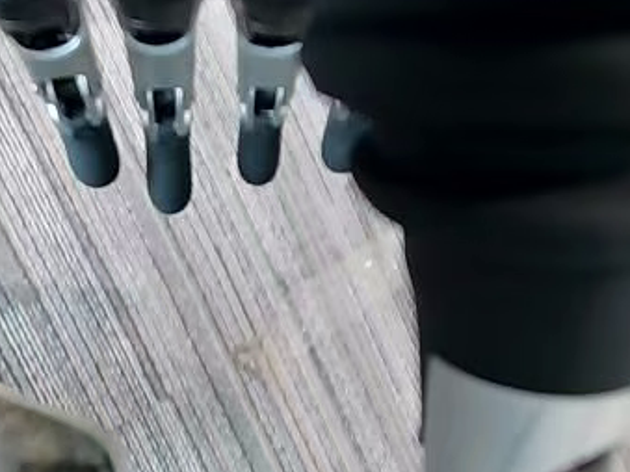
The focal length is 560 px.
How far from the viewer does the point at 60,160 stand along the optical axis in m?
0.38

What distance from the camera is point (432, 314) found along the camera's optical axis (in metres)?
0.06

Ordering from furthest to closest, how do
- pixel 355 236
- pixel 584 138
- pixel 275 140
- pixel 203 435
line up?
1. pixel 355 236
2. pixel 203 435
3. pixel 275 140
4. pixel 584 138

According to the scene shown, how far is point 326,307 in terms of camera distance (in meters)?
0.49

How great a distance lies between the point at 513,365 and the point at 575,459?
14 millimetres

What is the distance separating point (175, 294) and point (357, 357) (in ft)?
0.59

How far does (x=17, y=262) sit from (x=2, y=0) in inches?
12.02

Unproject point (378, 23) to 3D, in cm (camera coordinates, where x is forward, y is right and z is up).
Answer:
(5.2, 0.5, 1.8)

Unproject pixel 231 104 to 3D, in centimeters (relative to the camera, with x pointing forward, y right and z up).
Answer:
(47.9, -7.0, 10.9)

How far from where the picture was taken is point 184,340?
40.0 cm

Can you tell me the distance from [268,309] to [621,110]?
16.37 inches

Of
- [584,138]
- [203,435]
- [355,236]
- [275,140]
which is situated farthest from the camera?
[355,236]

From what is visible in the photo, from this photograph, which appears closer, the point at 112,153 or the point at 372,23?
the point at 372,23

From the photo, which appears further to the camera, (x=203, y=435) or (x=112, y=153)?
(x=203, y=435)

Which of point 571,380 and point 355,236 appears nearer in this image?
point 571,380

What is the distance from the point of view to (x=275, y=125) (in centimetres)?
14.8

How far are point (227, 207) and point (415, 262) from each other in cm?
40.1

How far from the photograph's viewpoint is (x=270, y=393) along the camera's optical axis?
43.4cm

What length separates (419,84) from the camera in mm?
51

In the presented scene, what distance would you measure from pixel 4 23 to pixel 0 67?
31.8 cm

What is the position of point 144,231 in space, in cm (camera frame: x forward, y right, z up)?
(40.3, -12.5, 0.4)

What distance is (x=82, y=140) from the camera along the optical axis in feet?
0.50

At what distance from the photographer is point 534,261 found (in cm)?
5.3
